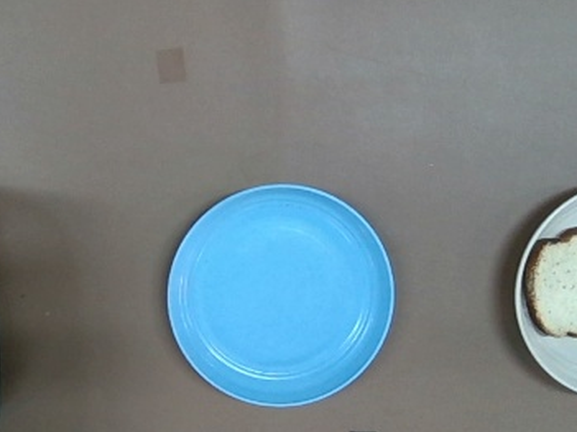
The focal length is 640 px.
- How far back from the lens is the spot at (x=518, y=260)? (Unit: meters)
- approximately 0.612 meters
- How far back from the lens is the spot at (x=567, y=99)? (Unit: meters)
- approximately 0.605 meters
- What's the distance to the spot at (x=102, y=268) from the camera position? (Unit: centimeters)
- approximately 56.0 centimeters
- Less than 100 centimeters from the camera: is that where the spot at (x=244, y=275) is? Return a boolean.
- true
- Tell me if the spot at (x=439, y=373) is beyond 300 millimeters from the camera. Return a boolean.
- true
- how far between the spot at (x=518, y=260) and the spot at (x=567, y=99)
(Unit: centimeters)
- approximately 15.1 centimeters
